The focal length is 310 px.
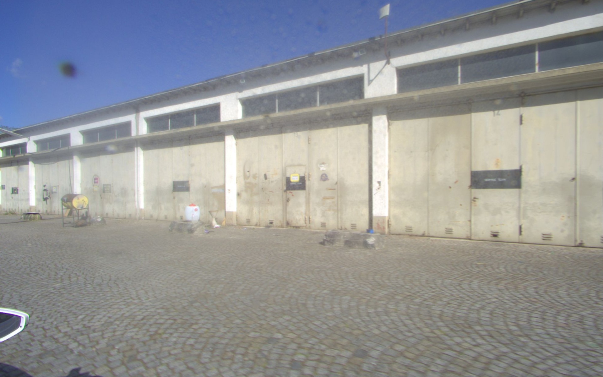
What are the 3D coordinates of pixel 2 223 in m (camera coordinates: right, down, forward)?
(-13.53, 1.26, 13.95)

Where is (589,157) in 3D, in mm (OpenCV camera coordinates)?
(6578, -812, 7047)

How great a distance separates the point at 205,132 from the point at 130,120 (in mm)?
5391

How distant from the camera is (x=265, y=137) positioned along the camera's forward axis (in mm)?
11533

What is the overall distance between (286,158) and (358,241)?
192 inches

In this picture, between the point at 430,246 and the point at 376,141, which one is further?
the point at 376,141

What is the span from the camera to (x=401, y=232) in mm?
9117

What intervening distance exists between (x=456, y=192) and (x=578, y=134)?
2.84 metres

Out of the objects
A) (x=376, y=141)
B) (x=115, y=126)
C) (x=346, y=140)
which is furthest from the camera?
(x=115, y=126)

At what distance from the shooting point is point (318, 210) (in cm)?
1049

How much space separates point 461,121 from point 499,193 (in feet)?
6.83

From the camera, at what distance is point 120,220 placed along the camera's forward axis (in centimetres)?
1439

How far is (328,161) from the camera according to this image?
10.3 metres

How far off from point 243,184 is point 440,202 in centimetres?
711

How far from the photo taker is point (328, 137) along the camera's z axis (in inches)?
404

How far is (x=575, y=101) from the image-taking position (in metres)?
7.18

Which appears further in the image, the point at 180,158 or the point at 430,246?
the point at 180,158

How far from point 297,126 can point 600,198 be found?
825 centimetres

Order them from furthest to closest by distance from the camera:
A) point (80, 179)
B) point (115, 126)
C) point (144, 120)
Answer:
point (80, 179)
point (115, 126)
point (144, 120)

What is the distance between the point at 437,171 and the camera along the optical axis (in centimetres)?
863

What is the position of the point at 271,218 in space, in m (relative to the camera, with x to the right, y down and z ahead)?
(-1.11, 0.87, 11.42)

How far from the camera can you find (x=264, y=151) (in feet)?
38.0

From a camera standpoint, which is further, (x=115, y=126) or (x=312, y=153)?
(x=115, y=126)
